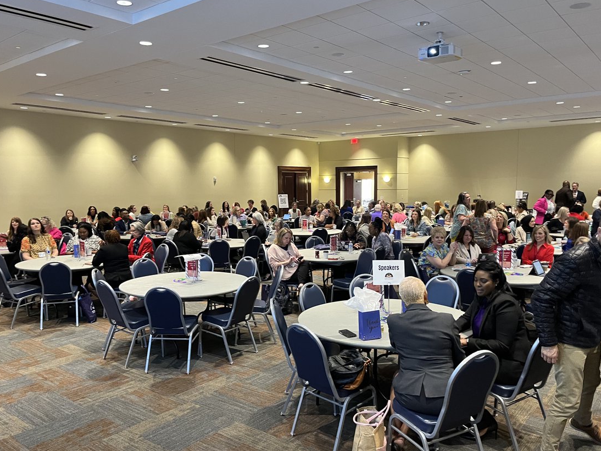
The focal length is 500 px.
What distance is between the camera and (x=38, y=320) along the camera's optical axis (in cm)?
712

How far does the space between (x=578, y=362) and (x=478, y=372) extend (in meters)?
0.68

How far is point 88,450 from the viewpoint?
145 inches

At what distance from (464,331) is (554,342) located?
3.00 ft

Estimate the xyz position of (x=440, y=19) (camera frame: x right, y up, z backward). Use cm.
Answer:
(169, 248, -600)

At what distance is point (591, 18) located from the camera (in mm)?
5885

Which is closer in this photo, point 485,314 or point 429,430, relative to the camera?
point 429,430

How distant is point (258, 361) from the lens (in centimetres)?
546

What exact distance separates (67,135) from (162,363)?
35.7 feet

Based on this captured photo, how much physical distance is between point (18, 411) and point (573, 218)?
6.85 m

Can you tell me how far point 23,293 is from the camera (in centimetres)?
677

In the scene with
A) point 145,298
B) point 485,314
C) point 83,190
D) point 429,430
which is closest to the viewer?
point 429,430

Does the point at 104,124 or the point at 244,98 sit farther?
the point at 104,124

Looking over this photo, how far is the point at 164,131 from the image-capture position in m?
16.6

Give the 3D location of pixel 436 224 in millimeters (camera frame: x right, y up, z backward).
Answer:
(3398, 33, -12348)

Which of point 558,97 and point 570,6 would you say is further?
point 558,97

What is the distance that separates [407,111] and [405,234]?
4733mm

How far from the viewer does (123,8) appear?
5748 mm

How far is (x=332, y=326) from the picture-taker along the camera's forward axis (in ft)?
13.0

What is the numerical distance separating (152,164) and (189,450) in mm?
13827

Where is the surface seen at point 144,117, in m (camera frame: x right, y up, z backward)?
(-4.51, 3.11, -14.48)

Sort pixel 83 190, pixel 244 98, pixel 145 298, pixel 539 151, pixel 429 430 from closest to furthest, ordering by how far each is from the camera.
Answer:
1. pixel 429 430
2. pixel 145 298
3. pixel 244 98
4. pixel 83 190
5. pixel 539 151

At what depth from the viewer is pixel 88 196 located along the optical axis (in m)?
14.8
